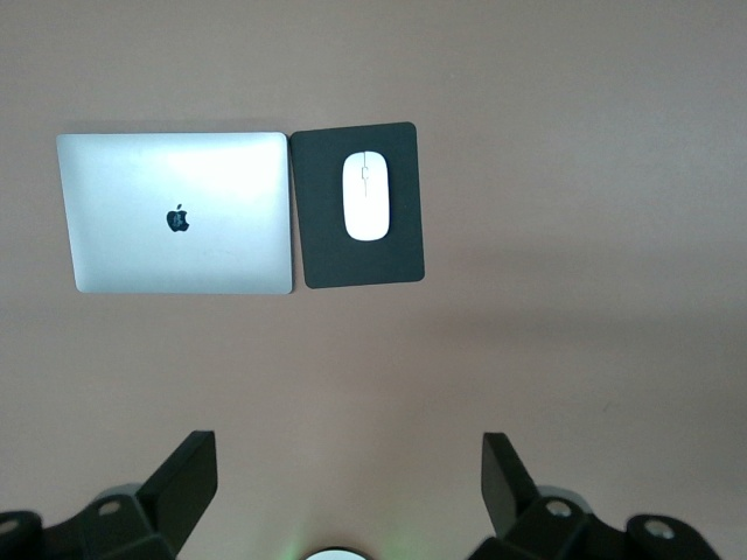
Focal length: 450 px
The span of the mouse located at (364, 169) from edge to edge is six centimetres.
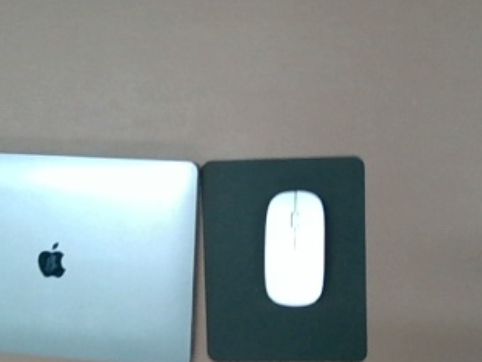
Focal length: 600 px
The span of the white mouse from edge to edge is six centimetres.
